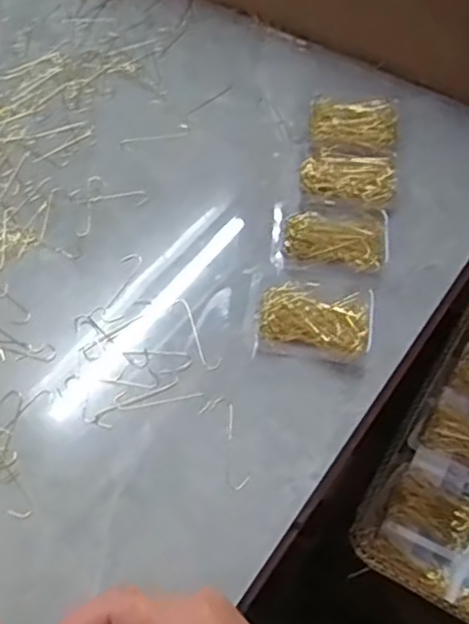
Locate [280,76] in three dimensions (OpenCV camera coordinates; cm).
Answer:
(4.2, -22.4, 65.7)

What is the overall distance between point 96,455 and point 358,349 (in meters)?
0.187

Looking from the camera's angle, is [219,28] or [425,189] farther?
[219,28]

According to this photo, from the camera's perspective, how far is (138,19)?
702 mm

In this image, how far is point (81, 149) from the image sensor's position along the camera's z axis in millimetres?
579

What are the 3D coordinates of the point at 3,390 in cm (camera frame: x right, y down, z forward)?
(-15.6, 5.3, 44.0)

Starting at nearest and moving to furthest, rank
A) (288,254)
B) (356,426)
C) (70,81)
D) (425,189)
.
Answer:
(356,426)
(288,254)
(425,189)
(70,81)

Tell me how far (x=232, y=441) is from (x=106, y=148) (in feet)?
0.962

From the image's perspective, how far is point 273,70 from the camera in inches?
26.09

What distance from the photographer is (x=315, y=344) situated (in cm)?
46.3

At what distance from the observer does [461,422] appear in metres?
0.660

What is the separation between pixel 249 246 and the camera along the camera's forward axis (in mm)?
516

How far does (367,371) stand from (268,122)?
26.9 centimetres

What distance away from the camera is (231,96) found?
2.127 ft

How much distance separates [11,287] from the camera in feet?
1.613

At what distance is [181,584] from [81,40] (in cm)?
54.4

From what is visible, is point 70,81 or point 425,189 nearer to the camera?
point 425,189

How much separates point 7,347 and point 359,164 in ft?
1.026

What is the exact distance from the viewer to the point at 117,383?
451 millimetres

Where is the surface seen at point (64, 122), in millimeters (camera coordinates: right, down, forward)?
(-153, -170, 603)

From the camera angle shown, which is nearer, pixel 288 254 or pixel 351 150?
pixel 288 254

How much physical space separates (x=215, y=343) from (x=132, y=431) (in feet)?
0.282

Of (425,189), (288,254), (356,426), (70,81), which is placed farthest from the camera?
(70,81)
